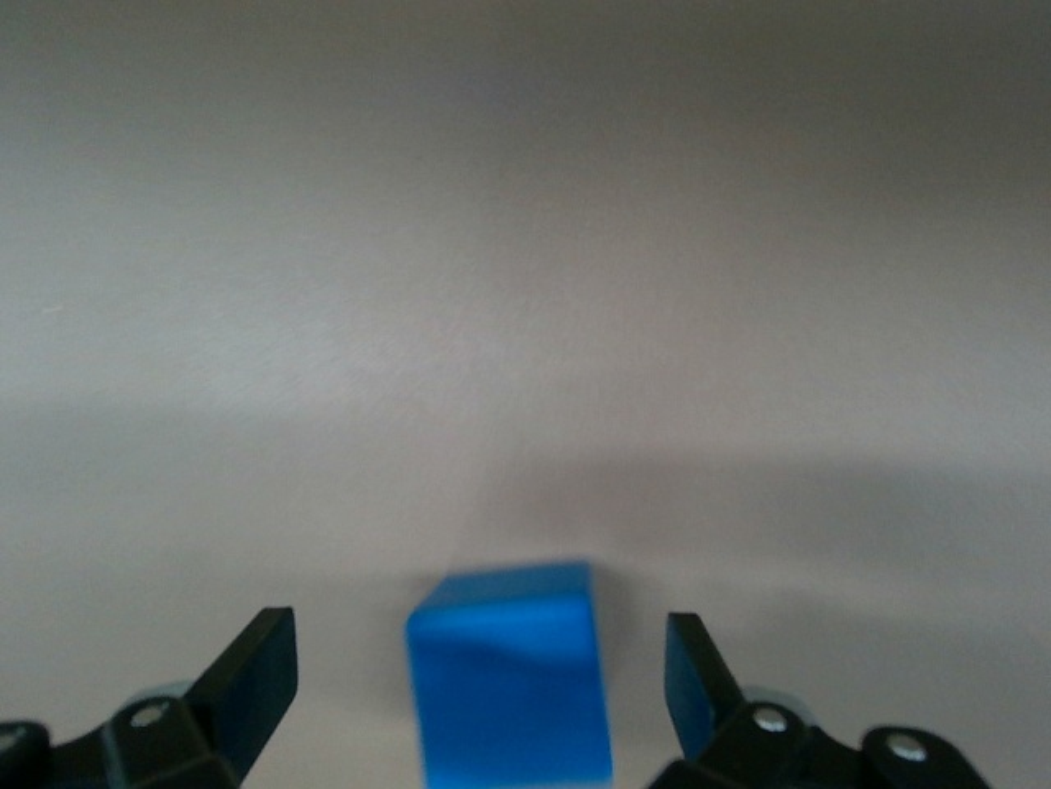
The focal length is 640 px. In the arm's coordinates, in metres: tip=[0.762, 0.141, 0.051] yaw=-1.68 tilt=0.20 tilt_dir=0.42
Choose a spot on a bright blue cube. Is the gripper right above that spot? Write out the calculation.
Bright blue cube: at (511, 674)
Where the gripper would land: (493, 618)
Gap right in the picture ≈ 0.005 m
Gap up in the picture ≈ -0.015 m
Picture right, in the arm's axes = (cos(yaw), sin(yaw)) = (cos(-1.68), sin(-1.68)) = (-0.109, -0.994)
Picture up, in the arm's axes = (-sin(yaw), cos(yaw)) = (0.994, -0.109)
Move = gap right * picture right + gap up * picture up = 0.005 * (-0.109, -0.994) + (-0.015) * (0.994, -0.109) = (-0.015, -0.003) m
New position = tip + move = (0.762, 0.141) + (-0.015, -0.003) = (0.747, 0.138) m
Length of the move = sqrt((-0.015)^2 + (-0.003)^2) = 0.015 m
Lined up (within 0.02 m)? 0.015 < 0.02, so yes
